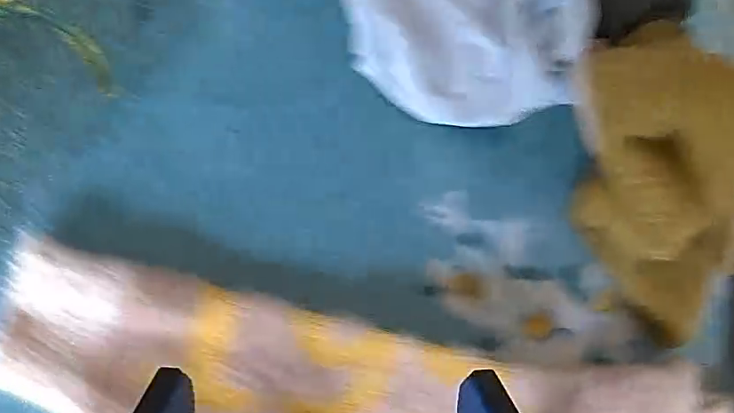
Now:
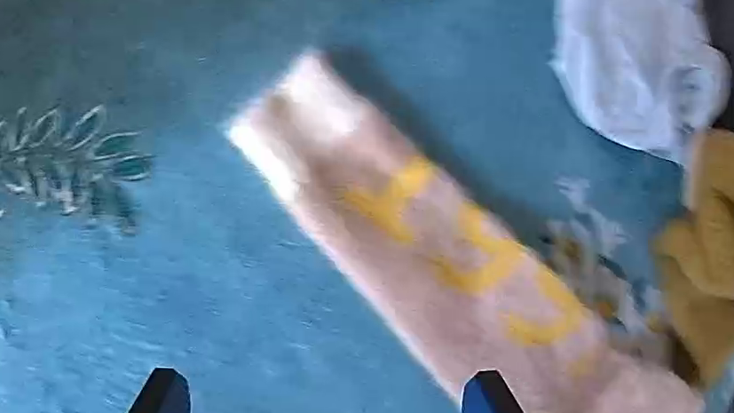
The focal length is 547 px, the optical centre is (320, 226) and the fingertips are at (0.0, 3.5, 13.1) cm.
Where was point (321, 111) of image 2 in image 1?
[71, 307]
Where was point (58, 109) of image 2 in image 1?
out of view
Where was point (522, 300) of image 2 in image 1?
[417, 401]
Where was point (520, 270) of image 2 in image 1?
[400, 369]
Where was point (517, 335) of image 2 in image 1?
out of view
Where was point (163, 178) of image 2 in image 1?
out of view
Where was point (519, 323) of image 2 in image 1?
out of view
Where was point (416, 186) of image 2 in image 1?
[224, 336]
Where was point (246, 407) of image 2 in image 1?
out of view
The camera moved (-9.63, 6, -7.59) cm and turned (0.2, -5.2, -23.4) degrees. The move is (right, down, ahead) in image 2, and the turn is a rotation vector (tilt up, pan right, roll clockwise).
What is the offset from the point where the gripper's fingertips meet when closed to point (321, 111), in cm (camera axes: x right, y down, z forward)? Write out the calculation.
In image 1: (71, 307)
Lens distortion: significant, but it mostly cancels in the depth
Corrected for the turn = (71, 307) rotated by (-0.2, 5.2, 23.4) degrees = (116, 214)
Disparity in x = 116 - 321 = -205 px
Pixels from centre = 116 - 320 = -204 px
Depth = (focal length × move right - pixels from centre × move ahead) / disparity = (547 × (-9.63) - (-204) × (-7.59)) / (-205) = (-5267.61 - 1548.36) / (-205) = -6815.97 / (-205) = 33.2 cm
Right of the camera = (x - centre x) × depth / focal length = (321 - 320) × 33.2 / 547 = 0.1 cm
Down from the camera = (y - centre y) × depth / focal length = (111 - 226) × 33.2 / 547 = -7.0 cm
From the fingertips = (right, down, depth) - fingertips = (0.1, -7.0, 33.2) - (0.0, 3.5, 13.1) = (0.1, -10.5, 20.1) cm
Would the fingertips close on that exact spot? no
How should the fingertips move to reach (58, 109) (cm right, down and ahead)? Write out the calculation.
In image 1: out of view, so can't triangulate
Depth ≈ 27.5 cm
Right of the camera ≈ -14.6 cm
Down from the camera ≈ -6.5 cm
From the fingertips = (right, down, depth) - fingertips = (-14.6, -6.5, 27.5) - (0.0, 3.5, 13.1) = (-14.6, -10.0, 14.4) cm
Would the fingertips close on that exact spot? no
